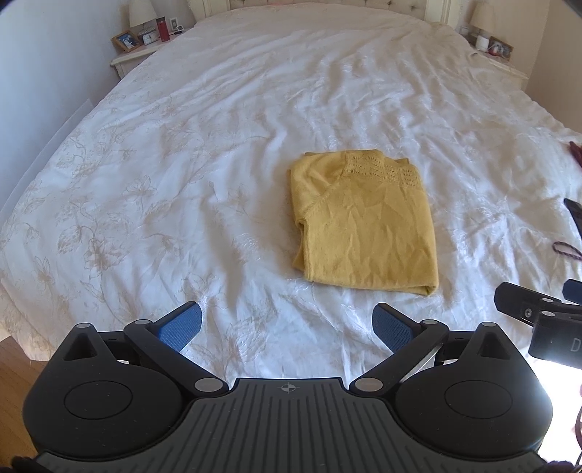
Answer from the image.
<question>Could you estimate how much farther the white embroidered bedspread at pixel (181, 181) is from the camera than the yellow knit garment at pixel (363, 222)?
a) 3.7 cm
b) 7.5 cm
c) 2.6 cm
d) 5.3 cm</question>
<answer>b)</answer>
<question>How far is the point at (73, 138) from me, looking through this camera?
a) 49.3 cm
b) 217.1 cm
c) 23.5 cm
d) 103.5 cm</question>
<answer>a)</answer>
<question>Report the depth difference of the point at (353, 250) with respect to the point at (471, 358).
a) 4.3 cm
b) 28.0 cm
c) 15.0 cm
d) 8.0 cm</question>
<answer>b)</answer>
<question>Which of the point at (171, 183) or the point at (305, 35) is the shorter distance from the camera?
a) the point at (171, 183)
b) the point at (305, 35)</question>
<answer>a)</answer>
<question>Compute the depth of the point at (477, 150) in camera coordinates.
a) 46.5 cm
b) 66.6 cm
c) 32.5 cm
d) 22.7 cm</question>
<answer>a)</answer>
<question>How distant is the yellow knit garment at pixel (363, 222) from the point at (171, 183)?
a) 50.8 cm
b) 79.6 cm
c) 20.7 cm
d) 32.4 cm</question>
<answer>d)</answer>
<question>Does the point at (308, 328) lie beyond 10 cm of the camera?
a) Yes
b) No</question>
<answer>a)</answer>
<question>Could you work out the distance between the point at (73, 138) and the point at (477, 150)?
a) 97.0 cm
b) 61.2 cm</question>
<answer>a)</answer>
